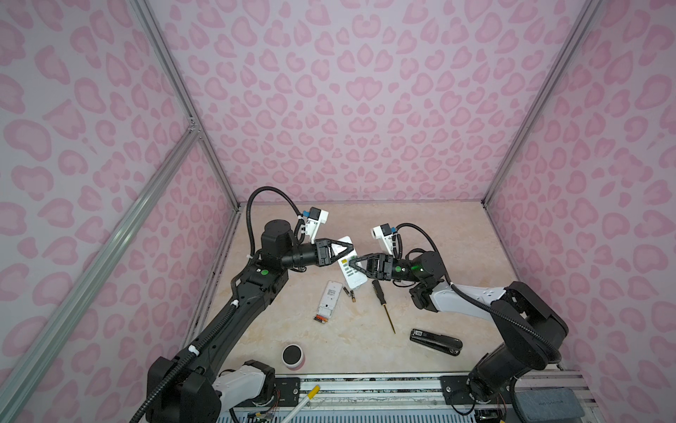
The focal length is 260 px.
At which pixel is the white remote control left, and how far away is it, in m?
(331, 293), 0.923 m
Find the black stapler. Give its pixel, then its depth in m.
(451, 346), 0.794 m
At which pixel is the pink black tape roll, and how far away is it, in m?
(293, 356), 0.766 m
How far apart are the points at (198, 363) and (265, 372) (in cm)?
27.6
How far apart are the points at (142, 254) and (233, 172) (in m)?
0.51
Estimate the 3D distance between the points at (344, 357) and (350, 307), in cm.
15.8
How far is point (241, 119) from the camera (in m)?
0.95
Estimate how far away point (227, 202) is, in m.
1.21
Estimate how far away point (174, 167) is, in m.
0.80
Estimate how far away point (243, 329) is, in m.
0.50
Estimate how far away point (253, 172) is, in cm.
113.0
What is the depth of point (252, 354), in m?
0.82
